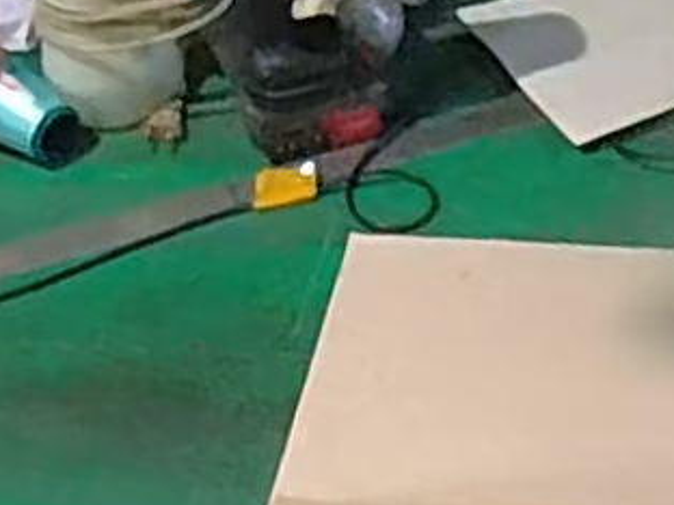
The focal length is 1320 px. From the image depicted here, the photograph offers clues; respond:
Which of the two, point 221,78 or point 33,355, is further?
point 221,78

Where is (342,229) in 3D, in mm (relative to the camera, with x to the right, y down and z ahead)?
(4, -17, 985)

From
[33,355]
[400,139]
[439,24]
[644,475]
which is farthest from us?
[439,24]

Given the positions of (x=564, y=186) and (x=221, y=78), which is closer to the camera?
(x=564, y=186)

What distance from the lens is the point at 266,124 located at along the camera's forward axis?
102.0 cm

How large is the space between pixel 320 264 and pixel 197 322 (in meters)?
0.100

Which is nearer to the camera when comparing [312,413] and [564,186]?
[312,413]

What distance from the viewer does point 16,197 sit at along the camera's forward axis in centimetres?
106.5

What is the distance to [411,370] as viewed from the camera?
86.4 centimetres

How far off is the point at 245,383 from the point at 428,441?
134 millimetres

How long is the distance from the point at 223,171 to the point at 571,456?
400 mm

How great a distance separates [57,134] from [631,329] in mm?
502

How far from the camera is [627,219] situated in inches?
37.40

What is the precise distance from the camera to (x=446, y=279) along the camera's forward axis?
0.915 meters

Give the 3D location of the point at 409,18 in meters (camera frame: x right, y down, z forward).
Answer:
(0.063, -0.203, 1.146)

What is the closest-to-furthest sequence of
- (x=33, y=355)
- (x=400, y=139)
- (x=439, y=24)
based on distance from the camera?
(x=33, y=355), (x=400, y=139), (x=439, y=24)

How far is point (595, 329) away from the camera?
871 millimetres

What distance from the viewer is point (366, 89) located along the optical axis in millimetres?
1041

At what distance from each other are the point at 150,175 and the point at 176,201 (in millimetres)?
40

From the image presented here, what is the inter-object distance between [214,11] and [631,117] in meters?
0.347

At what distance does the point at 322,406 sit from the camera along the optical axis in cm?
85.0

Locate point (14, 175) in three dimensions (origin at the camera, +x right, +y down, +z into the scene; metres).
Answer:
(-0.259, -0.061, 1.082)

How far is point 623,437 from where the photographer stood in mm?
805
